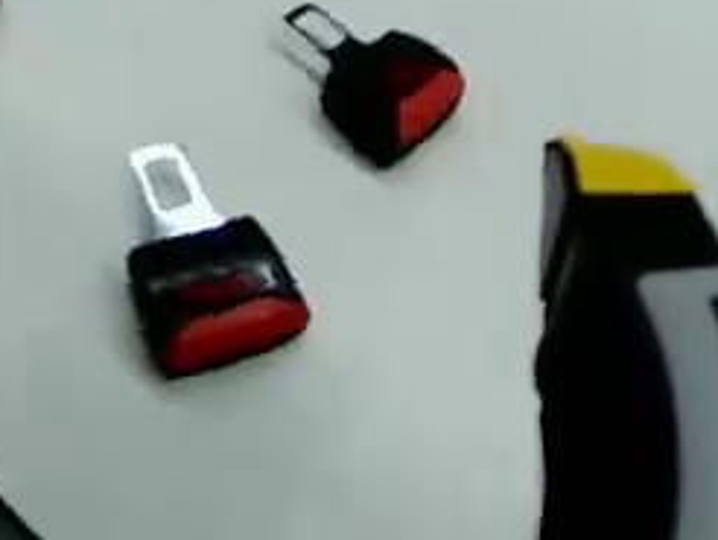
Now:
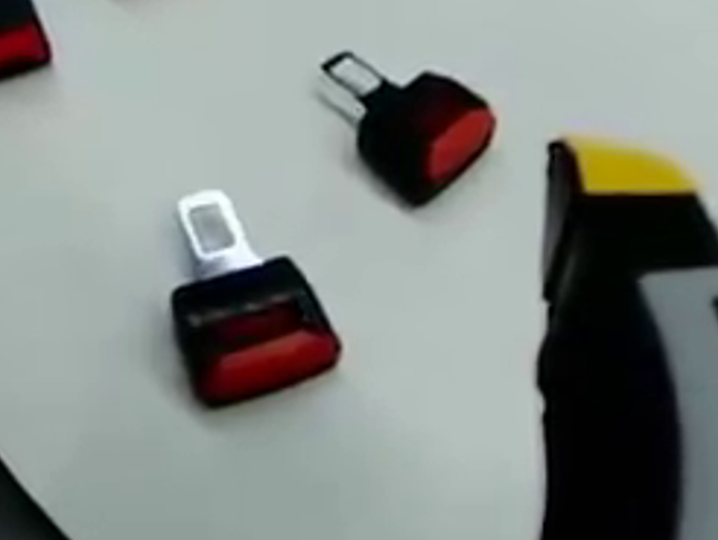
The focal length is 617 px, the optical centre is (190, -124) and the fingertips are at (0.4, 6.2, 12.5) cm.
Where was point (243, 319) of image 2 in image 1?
[207, 284]
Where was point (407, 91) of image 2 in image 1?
[373, 49]
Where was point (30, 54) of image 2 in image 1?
out of view
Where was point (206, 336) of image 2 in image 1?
[167, 302]
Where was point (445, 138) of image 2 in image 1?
[413, 100]
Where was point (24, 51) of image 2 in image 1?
out of view
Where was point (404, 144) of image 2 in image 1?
[370, 103]
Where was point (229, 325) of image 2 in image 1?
[191, 290]
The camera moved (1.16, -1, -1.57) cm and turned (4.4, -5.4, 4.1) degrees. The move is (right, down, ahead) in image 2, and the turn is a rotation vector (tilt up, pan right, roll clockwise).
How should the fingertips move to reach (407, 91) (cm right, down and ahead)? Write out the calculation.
Match in image 1: (373, 49)
Lens distortion: too large to triangulate
Depth by eye ~ 24.7 cm
Right of the camera ~ 9.5 cm
Down from the camera ~ 9.4 cm
From the fingertips = (right, down, depth) - fingertips = (9.5, 9.4, 24.7) - (0.4, 6.2, 12.5) = (9.1, 3.2, 12.2) cm
Between the fingers? no
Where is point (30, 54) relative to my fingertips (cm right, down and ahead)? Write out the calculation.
Match in image 1: out of view, so can't triangulate
Depth by eye ~ 30.7 cm
Right of the camera ~ -8.4 cm
Down from the camera ~ 9.3 cm
From the fingertips = (right, down, depth) - fingertips = (-8.4, 9.3, 30.7) - (0.4, 6.2, 12.5) = (-8.8, 3.1, 18.2) cm
Between the fingers? no
